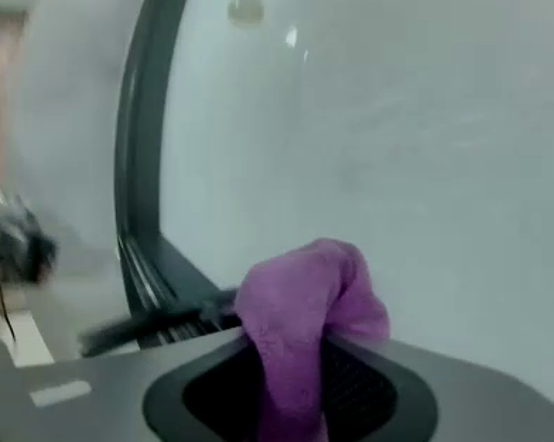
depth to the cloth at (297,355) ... 8.0 cm
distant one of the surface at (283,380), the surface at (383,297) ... the surface at (383,297)
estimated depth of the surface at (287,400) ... 7.6 cm
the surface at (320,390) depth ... 8.0 cm
